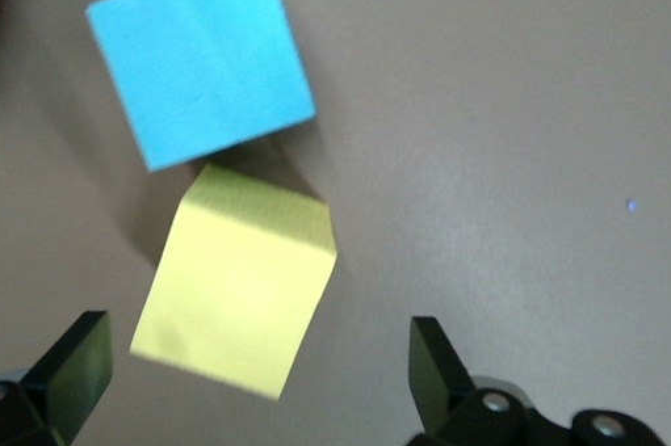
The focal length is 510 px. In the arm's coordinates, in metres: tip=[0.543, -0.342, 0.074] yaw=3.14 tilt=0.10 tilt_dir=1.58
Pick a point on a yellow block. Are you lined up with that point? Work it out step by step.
Yellow block: pixel (250, 255)
Going straight down, the gripper lands at: (264, 312)
Error right in the image ≈ -0.005 m
Error up in the image ≈ 0.022 m
Image right, in the arm's axes = (cos(yaw), sin(yaw)) = (cos(3.14), sin(3.14)) = (-1.000, 0.002)
Image up, in the arm's axes = (-sin(yaw), cos(yaw)) = (-0.002, -1.000)
Move = error right × image right + error up × image up = -0.005 × (-1.000, 0.002) + 0.022 × (-0.002, -1.000) = (0.005, -0.022) m
Target = tip + move = (0.543, -0.342) + (0.005, -0.022) = (0.548, -0.364) m
Distance to move = √(0.005² + (-0.022)²) = 0.023 m
Lined up (within 0.02 m)? 0.023 ≥ 0.02, so no
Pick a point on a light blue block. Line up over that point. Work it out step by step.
Light blue block: pixel (197, 45)
Going straight down, the gripper lands at: (264, 312)
Error right in the image ≈ -0.019 m
Error up in the image ≈ 0.094 m
Image right, in the arm's axes = (cos(yaw), sin(yaw)) = (cos(3.14), sin(3.14)) = (-1.000, 0.002)
Image up, in the arm's axes = (-sin(yaw), cos(yaw)) = (-0.002, -1.000)
Move = error right × image right + error up × image up = -0.019 × (-1.000, 0.002) + 0.094 × (-0.002, -1.000) = (0.019, -0.094) m
Target = tip + move = (0.543, -0.342) + (0.019, -0.094) = (0.562, -0.436) m
Distance to move = √(0.019² + (-0.094)²) = 0.096 m
Lined up before the move (within 0.02 m)? 0.096 ≥ 0.02, so no
